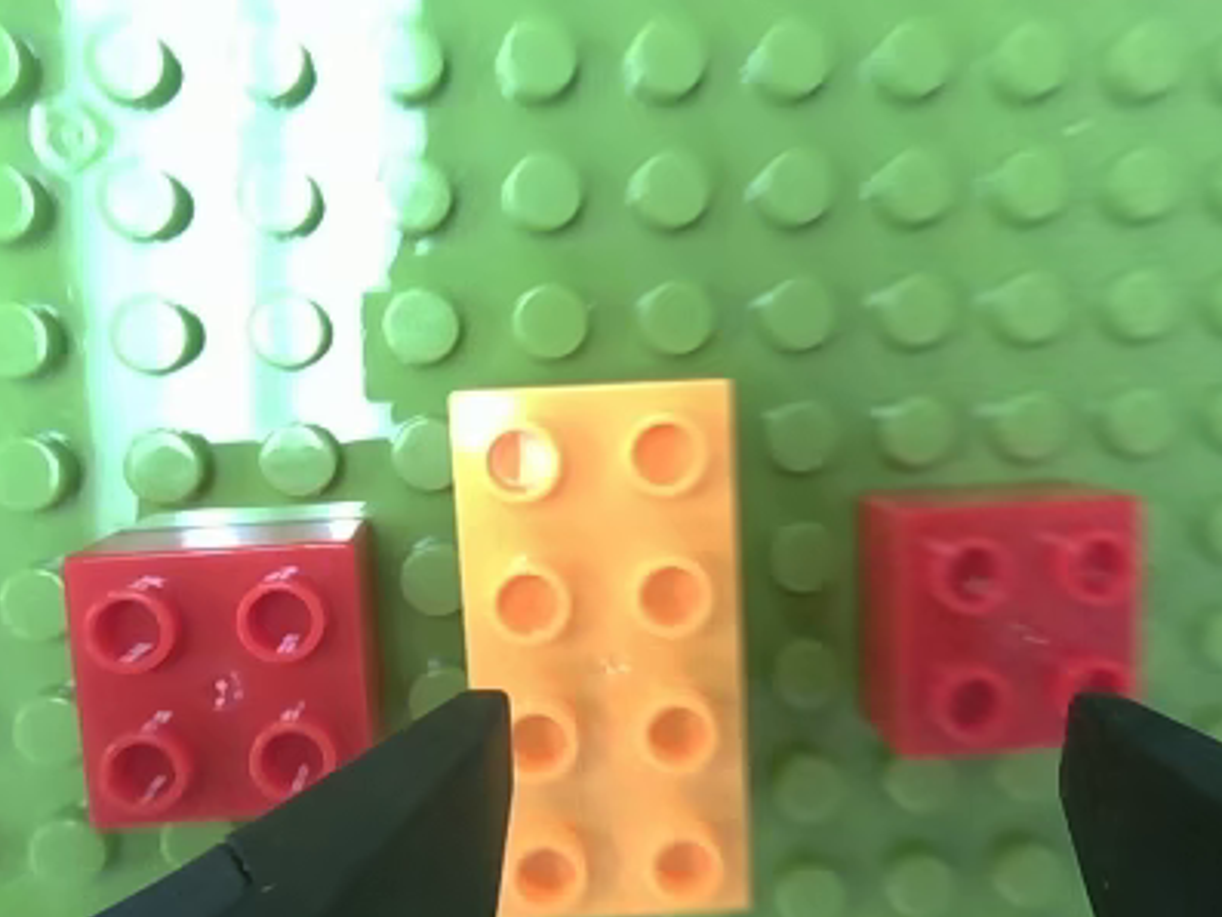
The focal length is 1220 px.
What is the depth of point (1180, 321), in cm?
17.3
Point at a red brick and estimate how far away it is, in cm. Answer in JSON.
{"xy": [220, 669], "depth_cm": 14.4}
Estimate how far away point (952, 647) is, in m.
0.16
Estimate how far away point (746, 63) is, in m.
0.16
